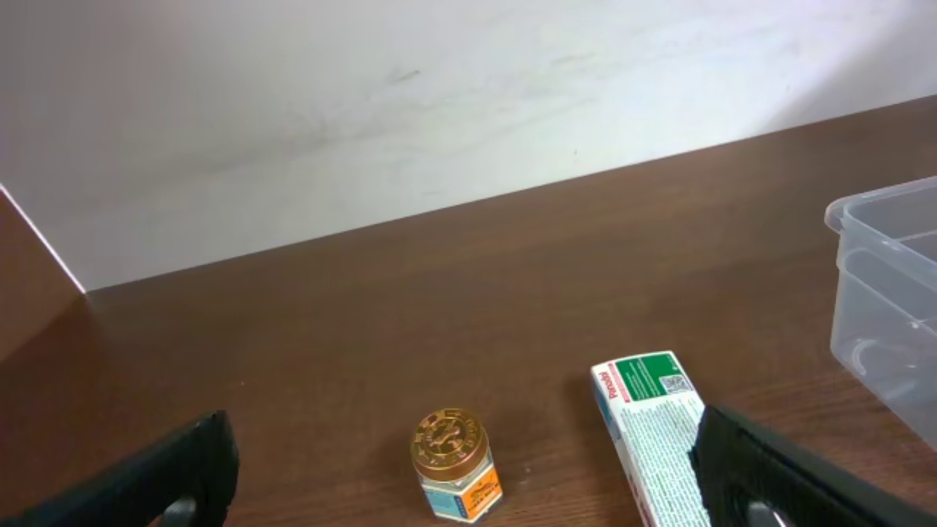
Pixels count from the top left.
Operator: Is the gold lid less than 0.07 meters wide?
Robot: yes
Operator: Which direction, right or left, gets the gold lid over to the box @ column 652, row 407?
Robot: right
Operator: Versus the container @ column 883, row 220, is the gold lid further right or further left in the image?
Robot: left
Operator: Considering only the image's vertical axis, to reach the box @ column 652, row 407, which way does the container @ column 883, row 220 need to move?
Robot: down
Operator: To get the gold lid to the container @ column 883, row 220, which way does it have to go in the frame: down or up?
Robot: up
